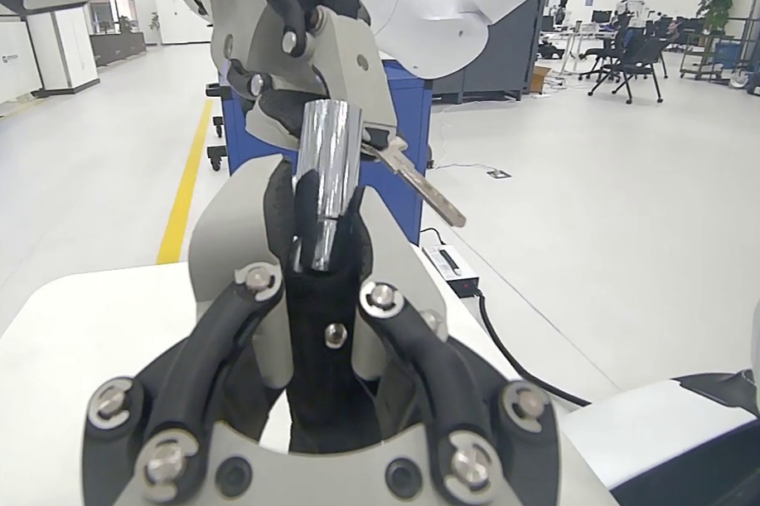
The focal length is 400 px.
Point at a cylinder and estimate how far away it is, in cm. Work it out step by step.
Pixel: (331, 141)
Opposite edges: (319, 270), (334, 100)
Apparent size = sqrt((334 - 319)^2 + (270 - 100)^2) = 171 px
Actual size: about 4.9 cm
Depth = focal length * actual size / apparent size = 400 * 4.9 / 171 = 11.5 cm
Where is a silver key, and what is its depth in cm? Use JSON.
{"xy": [393, 156], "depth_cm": 13.8}
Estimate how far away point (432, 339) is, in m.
0.08
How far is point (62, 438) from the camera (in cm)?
36.3
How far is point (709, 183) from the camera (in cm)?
236.4
